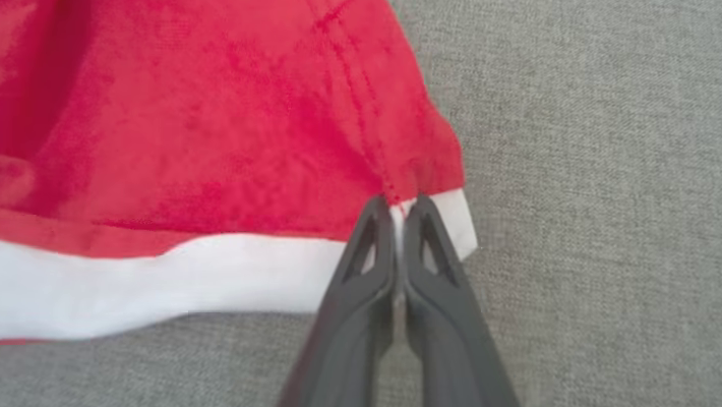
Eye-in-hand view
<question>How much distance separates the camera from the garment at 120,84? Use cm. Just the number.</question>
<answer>15</answer>
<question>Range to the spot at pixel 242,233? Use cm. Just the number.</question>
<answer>13</answer>
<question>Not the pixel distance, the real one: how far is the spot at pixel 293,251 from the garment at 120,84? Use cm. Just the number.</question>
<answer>8</answer>
